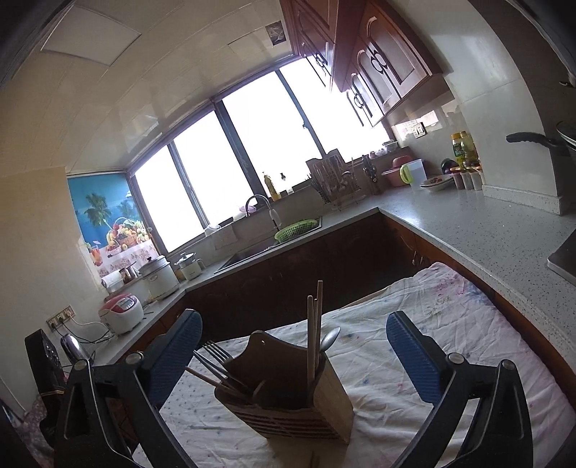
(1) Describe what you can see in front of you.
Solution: My gripper is over a patterned tablecloth with a brown container of utensils on it, and behind it are a grey countertop, a sink, bright windows and wooden cabinets.
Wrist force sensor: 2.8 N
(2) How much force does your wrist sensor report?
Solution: My wrist sensor reports 2.8 N.
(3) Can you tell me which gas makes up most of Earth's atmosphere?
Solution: Nitrogen makes up most of Earth's atmosphere.
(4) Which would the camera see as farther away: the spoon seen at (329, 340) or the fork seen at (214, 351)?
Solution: the fork
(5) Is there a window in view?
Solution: Yes, there is.
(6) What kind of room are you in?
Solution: I am in a kitchen.
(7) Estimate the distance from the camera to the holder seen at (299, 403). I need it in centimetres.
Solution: 19 cm
